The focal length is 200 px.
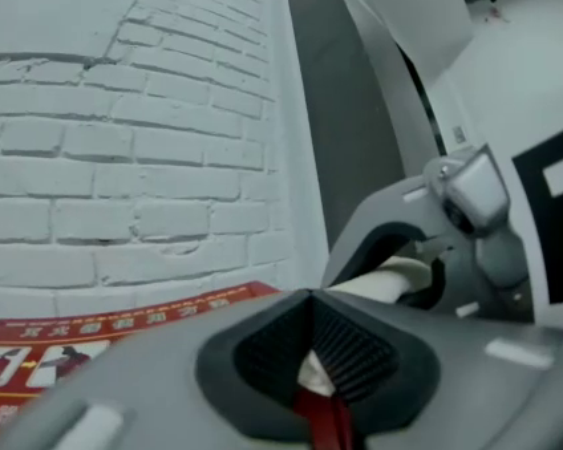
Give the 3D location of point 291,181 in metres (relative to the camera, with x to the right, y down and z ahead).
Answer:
(0.022, -0.097, 0.433)

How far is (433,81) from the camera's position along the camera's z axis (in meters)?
1.824

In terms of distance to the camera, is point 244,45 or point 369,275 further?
point 244,45

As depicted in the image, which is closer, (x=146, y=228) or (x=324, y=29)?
(x=146, y=228)

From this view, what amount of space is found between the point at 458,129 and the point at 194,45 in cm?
293.2

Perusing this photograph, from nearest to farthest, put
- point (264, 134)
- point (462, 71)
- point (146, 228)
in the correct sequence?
point (146, 228)
point (264, 134)
point (462, 71)

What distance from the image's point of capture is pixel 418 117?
1.368ft

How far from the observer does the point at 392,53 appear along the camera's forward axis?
41.6 centimetres

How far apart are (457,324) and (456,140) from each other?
2.979m

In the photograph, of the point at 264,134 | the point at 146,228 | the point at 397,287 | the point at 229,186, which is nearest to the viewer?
the point at 397,287

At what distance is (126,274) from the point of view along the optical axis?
0.851 ft

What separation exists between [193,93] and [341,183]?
35.3 cm

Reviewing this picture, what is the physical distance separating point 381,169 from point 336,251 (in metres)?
0.251

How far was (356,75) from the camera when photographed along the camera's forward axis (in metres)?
0.323

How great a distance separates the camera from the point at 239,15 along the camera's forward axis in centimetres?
38.6

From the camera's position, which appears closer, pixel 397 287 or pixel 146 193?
pixel 397 287

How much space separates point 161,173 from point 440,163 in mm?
354

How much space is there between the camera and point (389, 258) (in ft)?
0.468

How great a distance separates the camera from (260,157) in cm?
40.4

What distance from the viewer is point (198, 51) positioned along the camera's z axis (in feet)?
1.073

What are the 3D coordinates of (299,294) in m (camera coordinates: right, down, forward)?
(0.010, 0.039, 0.112)

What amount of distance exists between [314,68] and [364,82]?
0.179 m

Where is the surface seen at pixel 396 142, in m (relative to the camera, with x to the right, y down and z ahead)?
(0.193, -0.135, 0.284)
